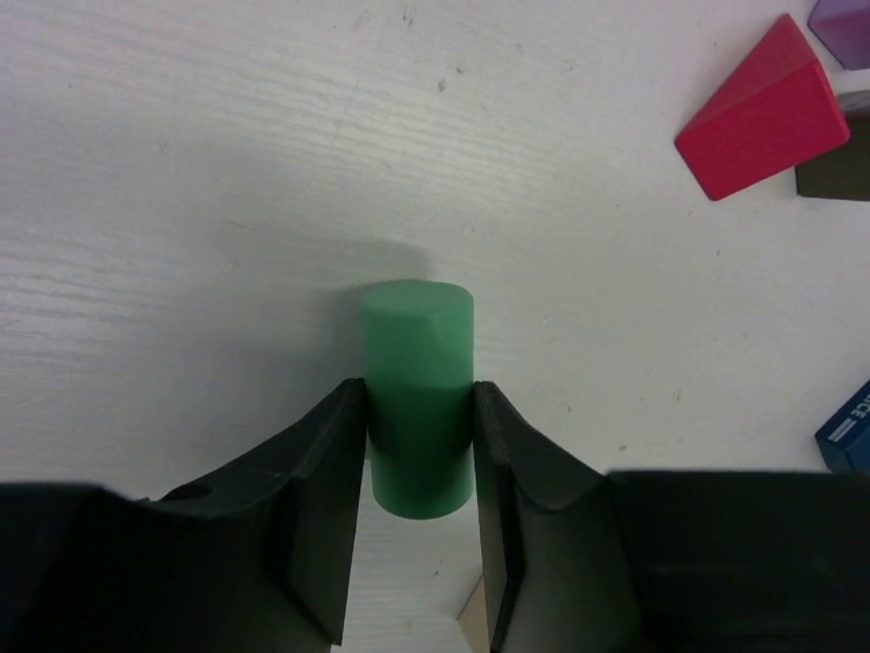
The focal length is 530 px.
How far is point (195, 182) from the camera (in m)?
0.125
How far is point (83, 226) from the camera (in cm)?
11.9
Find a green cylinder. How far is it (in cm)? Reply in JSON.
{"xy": [418, 323], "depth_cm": 12.5}
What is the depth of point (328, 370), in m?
0.150
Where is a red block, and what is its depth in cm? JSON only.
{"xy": [775, 116], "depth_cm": 15.7}
